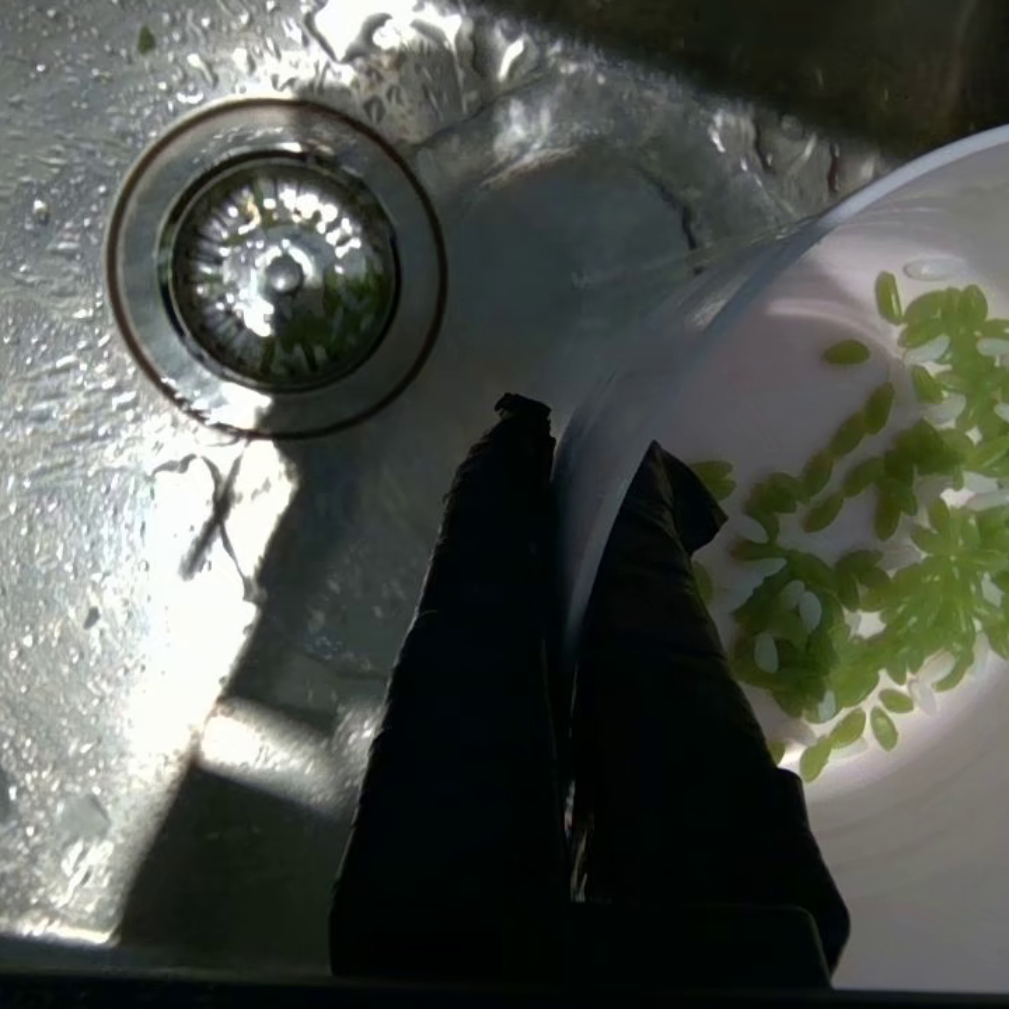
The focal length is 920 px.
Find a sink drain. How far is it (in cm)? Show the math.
Pixel: (275, 268)
Endpoints: (108, 269), (443, 269)
Apparent size = 443 - 108 = 335 px
Real size ~ 12.0 cm
Depth = focal length * real size / apparent size = 920 * 12.0 / 335 = 33.0 cm
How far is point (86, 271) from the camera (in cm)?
32.2
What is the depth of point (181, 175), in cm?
32.0
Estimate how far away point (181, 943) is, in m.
0.365
